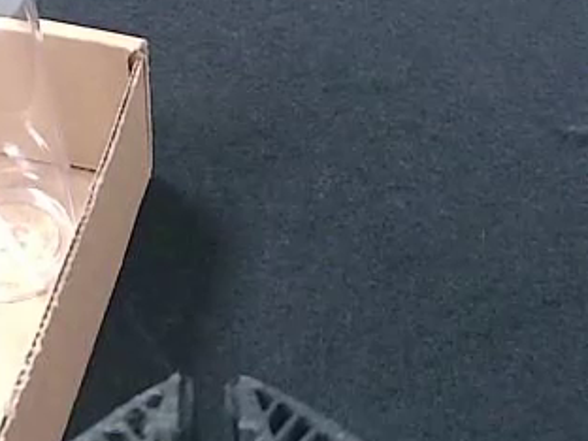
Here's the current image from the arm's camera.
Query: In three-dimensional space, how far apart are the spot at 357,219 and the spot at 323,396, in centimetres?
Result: Roughly 6.8 centimetres in a straight line.
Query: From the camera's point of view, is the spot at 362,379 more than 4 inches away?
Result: Yes.
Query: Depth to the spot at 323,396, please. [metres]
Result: It's 0.250 metres away.
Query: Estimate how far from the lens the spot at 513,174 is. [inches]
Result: About 12.2 inches.
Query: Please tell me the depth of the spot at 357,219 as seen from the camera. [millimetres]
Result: Approximately 291 millimetres.
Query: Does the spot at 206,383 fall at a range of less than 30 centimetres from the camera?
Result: Yes.
